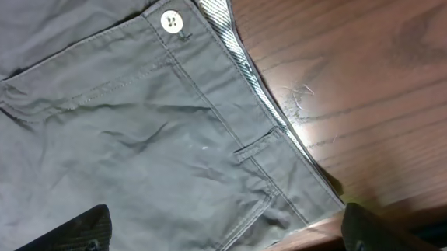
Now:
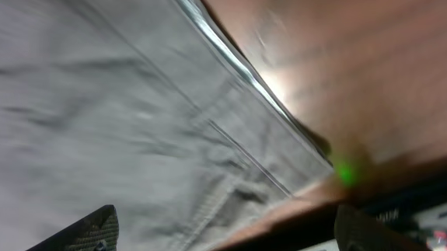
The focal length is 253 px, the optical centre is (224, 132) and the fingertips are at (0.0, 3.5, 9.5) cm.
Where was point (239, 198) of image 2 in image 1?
[265, 223]
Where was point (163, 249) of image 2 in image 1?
out of view
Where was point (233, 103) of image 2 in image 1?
[271, 146]
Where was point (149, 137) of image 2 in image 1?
[204, 165]
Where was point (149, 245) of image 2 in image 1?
out of view
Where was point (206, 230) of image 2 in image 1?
[234, 247]
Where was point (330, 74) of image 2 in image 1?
[346, 131]
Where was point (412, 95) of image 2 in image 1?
[412, 151]
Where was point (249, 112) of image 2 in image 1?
[282, 153]
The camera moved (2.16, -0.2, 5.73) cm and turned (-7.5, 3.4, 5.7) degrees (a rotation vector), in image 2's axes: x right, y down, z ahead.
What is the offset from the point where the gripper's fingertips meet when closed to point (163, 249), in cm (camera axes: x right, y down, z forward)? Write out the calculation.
Same point in image 1: out of view, so can't triangulate
Estimated depth ≈ 25.7 cm
Right of the camera = (x - centre x) × depth / focal length = (163 - 224) × 25.7 / 253 = -6.2 cm
Down from the camera = (y - centre y) × depth / focal length = (249 - 132) × 25.7 / 253 = 11.9 cm
From the fingertips = (right, down, depth) - fingertips = (-6.2, 11.9, 25.7) - (0.0, 3.5, 9.5) = (-6.2, 8.4, 16.2) cm
Between the fingers? no
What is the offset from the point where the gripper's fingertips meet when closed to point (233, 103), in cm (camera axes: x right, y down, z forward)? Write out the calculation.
Same point in image 1: (271, 146)
Lens distortion: small
With the camera's turn undone = (271, 146) rotated by (7.5, -3.4, -5.7) degrees = (255, 109)
Disparity in x = 255 - 233 = 22 px
Pixels from centre = 255 - 224 = 31 px
Depth = (focal length × move right - pixels from centre × move ahead) / disparity = (253 × 2.16 - 31 × 5.73) / 22 = (546.48 - 177.63) / 22 = 368.85 / 22 = 16.8 cm
Right of the camera = (x - centre x) × depth / focal length = (233 - 224) × 16.8 / 253 = 0.6 cm
Down from the camera = (y - centre y) × depth / focal length = (103 - 132) × 16.8 / 253 = -1.9 cm
From the fingertips = (right, down, depth) - fingertips = (0.6, -1.9, 16.8) - (0.0, 3.5, 9.5) = (0.6, -5.4, 7.3) cm
Between the fingers? no
